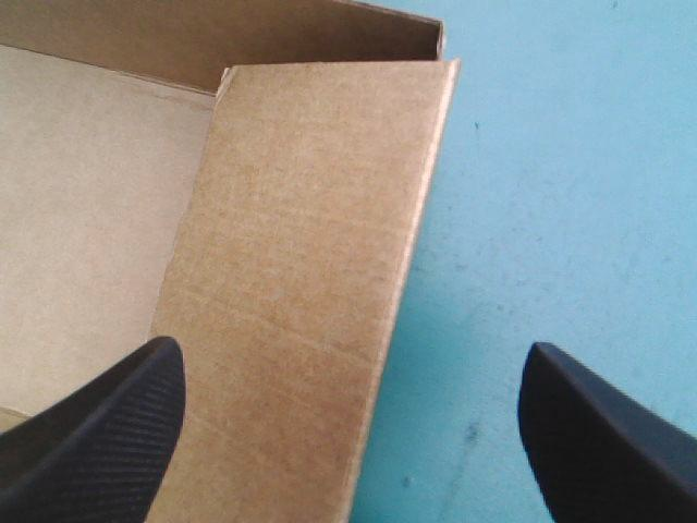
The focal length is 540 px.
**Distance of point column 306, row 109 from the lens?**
Close to 17.8 cm.

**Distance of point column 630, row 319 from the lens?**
Close to 25.3 cm.

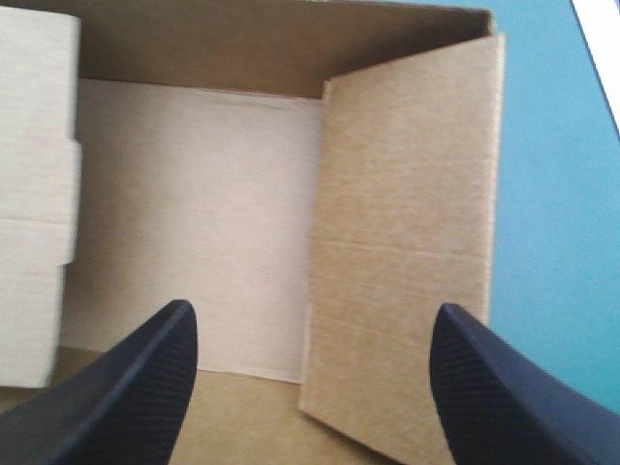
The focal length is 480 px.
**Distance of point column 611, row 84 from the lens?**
Close to 29.2 cm.

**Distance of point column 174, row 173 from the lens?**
Close to 32.0 cm.

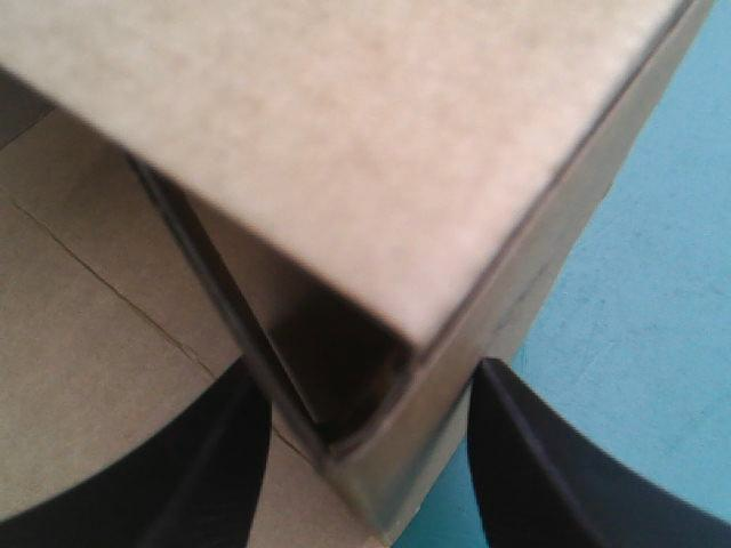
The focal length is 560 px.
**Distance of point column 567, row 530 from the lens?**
Close to 6.8 cm.

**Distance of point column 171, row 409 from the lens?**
Close to 24.4 cm.

